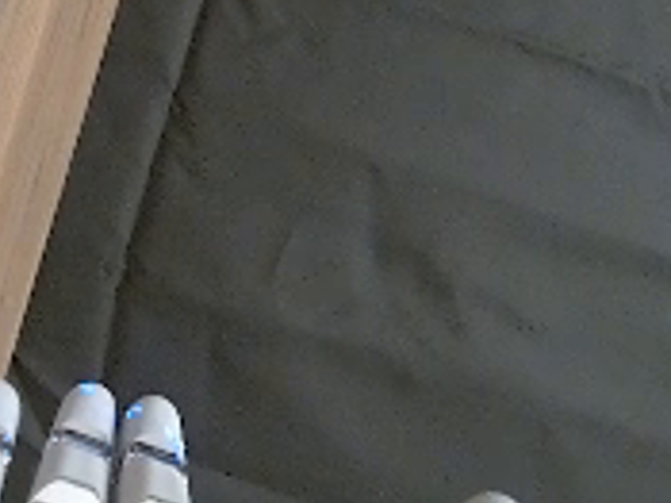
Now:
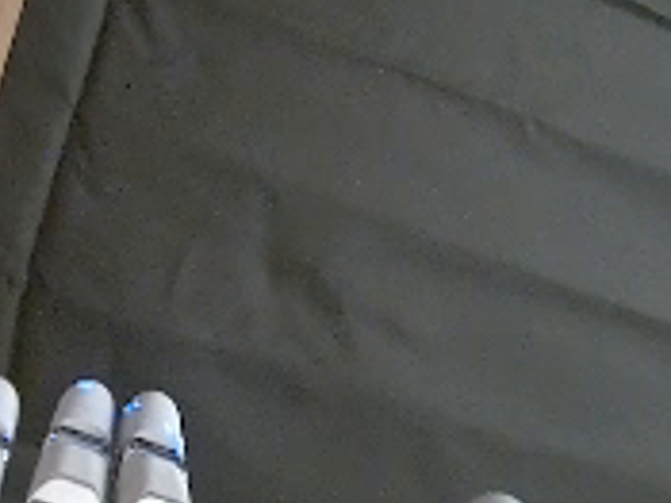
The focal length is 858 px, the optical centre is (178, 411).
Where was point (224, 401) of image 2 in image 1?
[326, 390]
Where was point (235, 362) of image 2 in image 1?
[339, 350]
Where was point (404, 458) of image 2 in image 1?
[520, 452]
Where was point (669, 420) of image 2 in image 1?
out of view
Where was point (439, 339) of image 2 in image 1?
[557, 326]
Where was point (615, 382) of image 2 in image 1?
out of view
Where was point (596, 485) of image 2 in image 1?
out of view
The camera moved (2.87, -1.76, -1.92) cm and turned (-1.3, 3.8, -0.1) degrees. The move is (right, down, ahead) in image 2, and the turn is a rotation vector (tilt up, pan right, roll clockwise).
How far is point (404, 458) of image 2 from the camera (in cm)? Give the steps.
In image 1: (520, 452)
Lens distortion: small
Corrected for the turn = (520, 452) rotated by (1.3, -3.8, 0.1) degrees = (455, 432)
Shift in x = 455 − 404 = 51 px
Pixels from centre = 455 − 178 = 277 px
Depth = (focal length × move right − pixels from centre × move ahead) / shift = (858 × 2.87 − 277 × (-1.92)) / 51 = (2462.46 − (-531.84)) / 51 = 2994.3 / 51 = 58.7 cm
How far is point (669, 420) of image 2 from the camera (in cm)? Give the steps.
In image 1: out of view, so can't triangulate
Depth by eye ≈ 58.8 cm
